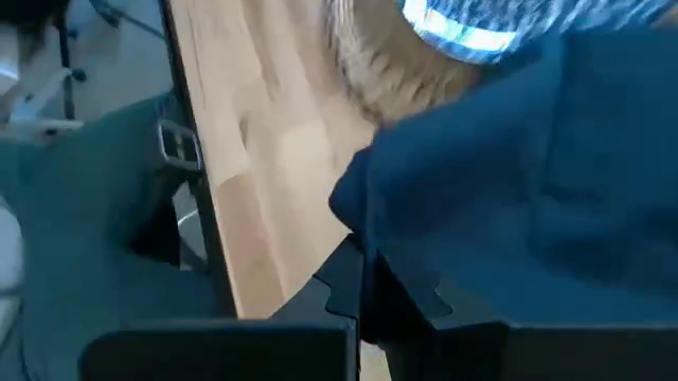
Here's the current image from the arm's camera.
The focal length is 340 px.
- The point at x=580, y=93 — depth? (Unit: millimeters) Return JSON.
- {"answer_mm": 219}
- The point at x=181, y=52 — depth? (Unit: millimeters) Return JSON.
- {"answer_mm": 427}
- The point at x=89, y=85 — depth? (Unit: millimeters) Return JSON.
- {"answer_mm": 2177}
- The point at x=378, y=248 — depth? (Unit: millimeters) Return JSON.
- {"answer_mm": 92}
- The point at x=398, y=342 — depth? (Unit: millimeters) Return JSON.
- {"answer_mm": 75}
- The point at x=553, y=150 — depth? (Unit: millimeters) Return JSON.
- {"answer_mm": 218}
